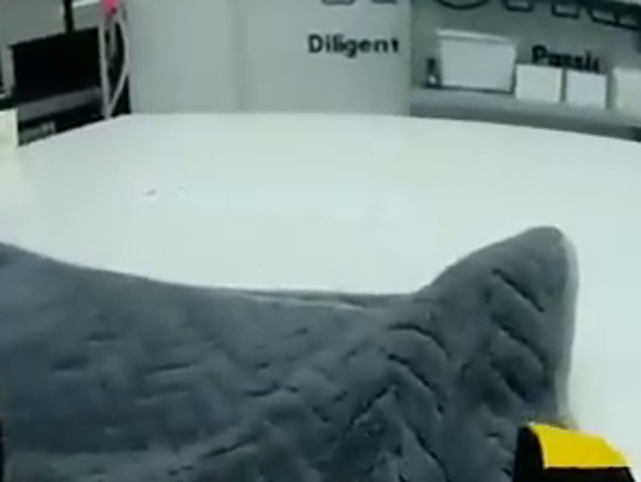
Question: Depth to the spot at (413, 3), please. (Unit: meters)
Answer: ~2.275 m

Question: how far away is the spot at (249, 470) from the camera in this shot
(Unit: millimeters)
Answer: ~132 mm

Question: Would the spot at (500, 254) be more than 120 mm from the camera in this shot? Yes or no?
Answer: yes

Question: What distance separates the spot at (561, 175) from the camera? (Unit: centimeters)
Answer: ~55.0 cm

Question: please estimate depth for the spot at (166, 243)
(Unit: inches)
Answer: ~13.7 in

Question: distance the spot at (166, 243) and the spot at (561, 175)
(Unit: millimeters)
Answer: ~493 mm

